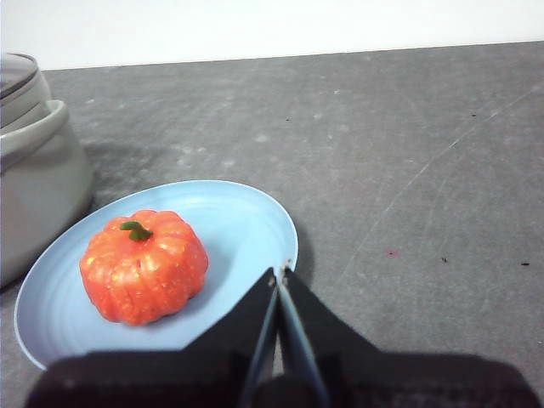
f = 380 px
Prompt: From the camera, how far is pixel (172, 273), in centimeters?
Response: 24.1

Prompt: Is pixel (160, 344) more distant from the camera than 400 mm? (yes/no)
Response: No

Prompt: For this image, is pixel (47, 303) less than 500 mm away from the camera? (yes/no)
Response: Yes

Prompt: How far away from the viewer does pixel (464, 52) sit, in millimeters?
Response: 637

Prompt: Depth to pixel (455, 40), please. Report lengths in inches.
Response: 26.4

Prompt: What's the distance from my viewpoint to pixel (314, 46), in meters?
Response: 0.729

